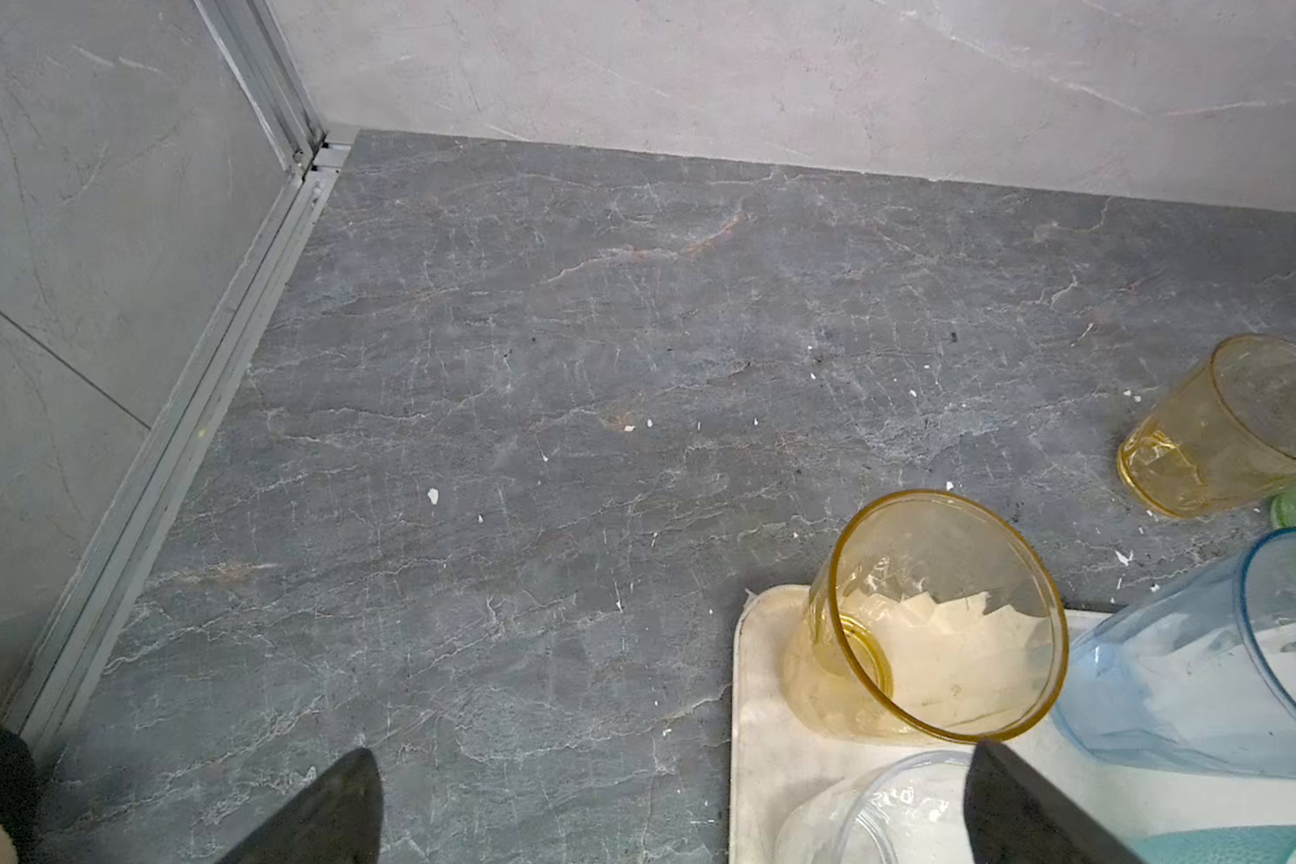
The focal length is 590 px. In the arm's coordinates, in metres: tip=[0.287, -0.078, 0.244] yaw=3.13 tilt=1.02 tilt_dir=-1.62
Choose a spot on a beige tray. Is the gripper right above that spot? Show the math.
Beige tray: pixel (790, 760)
Spot straight below the gripper: (647, 824)
Gap right in the image: about 0.074 m
Gap up in the image: about 0.027 m
Image right, in the arm's axes = (cos(yaw), sin(yaw)) = (cos(3.13), sin(3.13)) = (-1.000, 0.012)
Image up, in the arm's axes = (-sin(yaw), cos(yaw)) = (-0.012, -1.000)
Move = gap right * image right + gap up * image up = 0.074 * (-1.000, 0.012) + 0.027 * (-0.012, -1.000) = (-0.074, -0.026) m
New position = tip + move = (0.287, -0.078) + (-0.074, -0.026) = (0.213, -0.104) m
Length of the move = sqrt((-0.074)^2 + (-0.026)^2) = 0.078 m
Lined up (within 0.02 m)? 0.078 >= 0.02, so no
